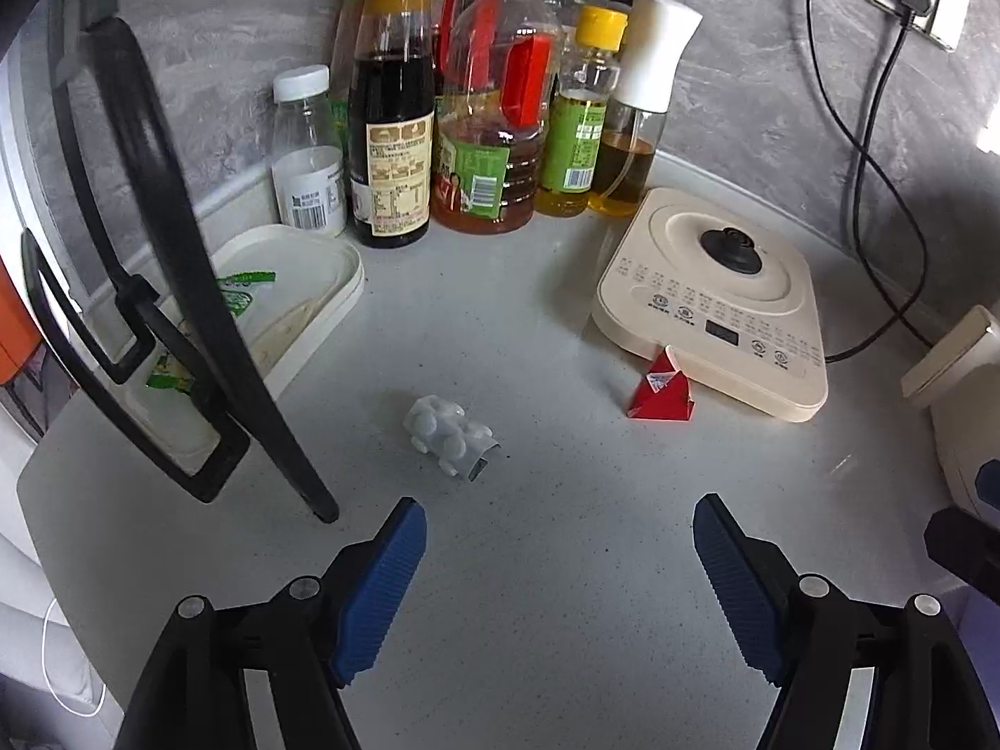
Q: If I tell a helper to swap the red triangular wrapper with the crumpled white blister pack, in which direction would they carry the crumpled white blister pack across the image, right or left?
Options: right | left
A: right
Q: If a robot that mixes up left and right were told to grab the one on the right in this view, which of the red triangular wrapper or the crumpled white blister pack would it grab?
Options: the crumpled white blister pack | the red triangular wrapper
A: the crumpled white blister pack
